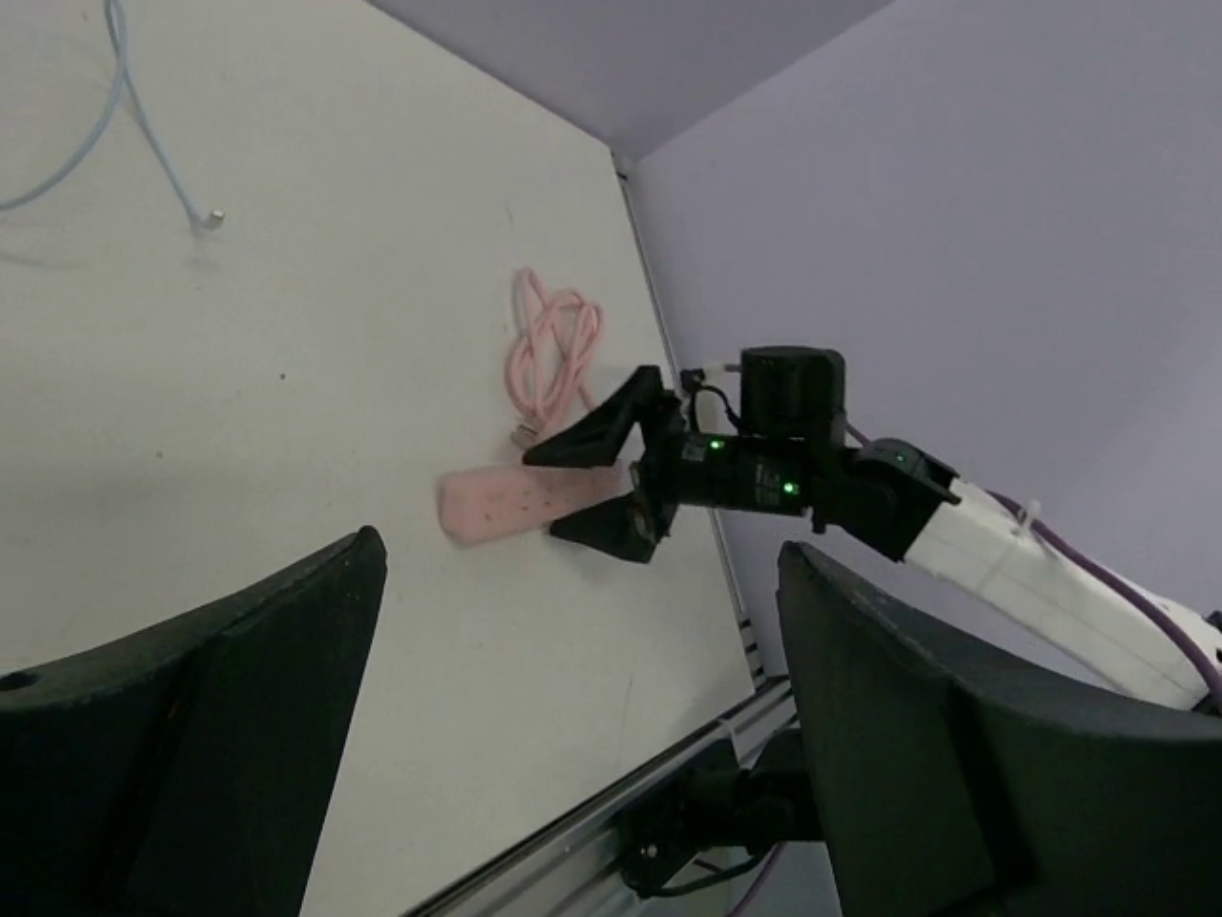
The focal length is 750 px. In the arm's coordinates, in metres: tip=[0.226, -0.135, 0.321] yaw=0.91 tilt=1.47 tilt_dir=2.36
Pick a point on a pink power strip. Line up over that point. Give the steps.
Pink power strip: pixel (485, 505)
Spot straight below the gripper: (13, 724)
Gap right in the picture ~ 0.231 m
Gap up in the picture ~ 0.196 m
Picture right, in the arm's axes = (cos(yaw), sin(yaw)) = (cos(0.91), sin(0.91)) = (0.614, 0.790)
Picture up, in the arm's axes = (-sin(yaw), cos(yaw)) = (-0.790, 0.614)
Move = gap right * picture right + gap up * picture up = 0.231 * (0.614, 0.790) + 0.196 * (-0.790, 0.614) = (-0.013, 0.303) m
New position = tip + move = (0.226, -0.135) + (-0.013, 0.303) = (0.213, 0.168) m
Distance to move = sqrt((-0.013)**2 + 0.303**2) = 0.303 m
Lined up to begin with (within 0.02 m)? 0.303 >= 0.02, so no
